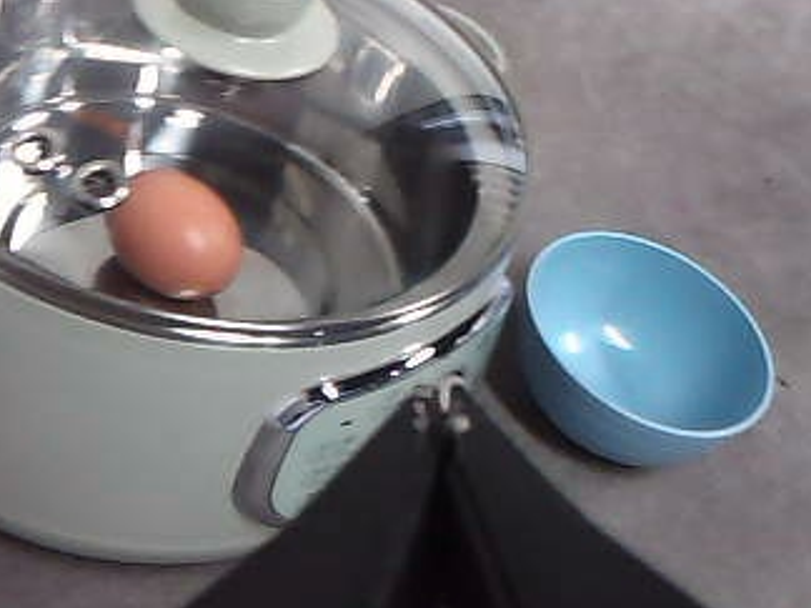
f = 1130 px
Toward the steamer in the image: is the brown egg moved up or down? down
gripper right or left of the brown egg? right
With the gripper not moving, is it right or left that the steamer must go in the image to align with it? right
